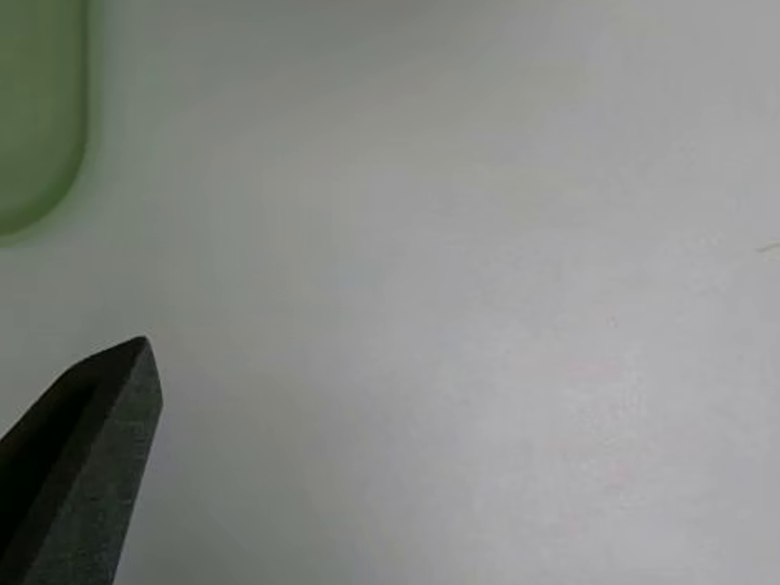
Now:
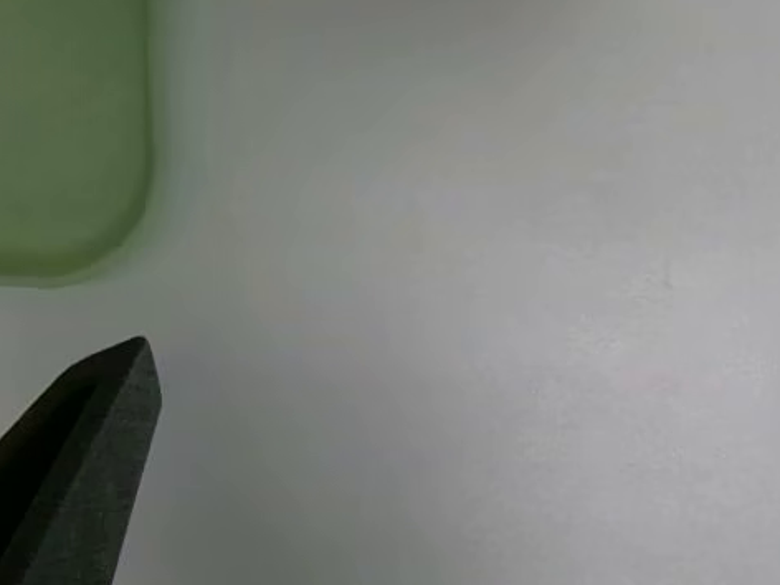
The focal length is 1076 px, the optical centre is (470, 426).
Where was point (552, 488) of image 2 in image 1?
[447, 461]
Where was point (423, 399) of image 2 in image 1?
[331, 372]
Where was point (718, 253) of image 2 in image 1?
[603, 249]
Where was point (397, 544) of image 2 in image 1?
[301, 510]
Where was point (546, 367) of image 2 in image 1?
[445, 347]
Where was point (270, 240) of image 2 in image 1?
[193, 216]
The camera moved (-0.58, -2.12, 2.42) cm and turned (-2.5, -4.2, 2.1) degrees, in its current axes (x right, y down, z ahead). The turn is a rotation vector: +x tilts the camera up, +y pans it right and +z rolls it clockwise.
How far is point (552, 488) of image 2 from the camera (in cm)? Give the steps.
Same point in image 1: (447, 461)
Lens distortion: small
Without the rotation = (447, 461) rotated by (2.5, 4.2, -2.1) degrees = (526, 413)
Disparity in y = 413 - 488 = -75 px
Pixels from centre = 413 - 426 = -13 px
Depth = (focal length * move down - pixels from centre * move ahead) / disparity = (1076 * (-2.12) - (-13) * 2.42) / (-75) = (-2281.12 - (-31.46)) / (-75) = -2249.66 / (-75) = 30.0 cm
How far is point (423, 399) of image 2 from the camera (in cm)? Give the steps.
Same point in image 1: (331, 372)
Lens distortion: small
Without the rotation = (331, 372) rotated by (2.5, 4.2, -2.1) degrees = (408, 329)
Disparity in y = 329 - 399 = -70 px
Pixels from centre = 329 - 426 = -97 px
Depth = (focal length * move down - pixels from centre * move ahead) / disparity = (1076 * (-2.12) - (-97) * 2.42) / (-70) = (-2281.12 - (-234.74)) / (-70) = -2046.38 / (-70) = 29.2 cm
